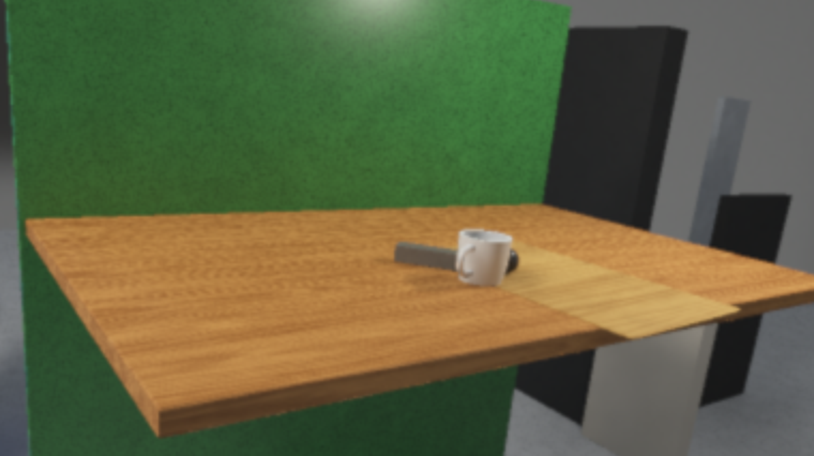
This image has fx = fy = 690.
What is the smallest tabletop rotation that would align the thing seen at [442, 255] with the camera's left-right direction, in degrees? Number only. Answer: 14
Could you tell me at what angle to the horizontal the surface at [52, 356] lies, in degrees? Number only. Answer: 90
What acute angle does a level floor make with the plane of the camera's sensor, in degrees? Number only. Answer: 79
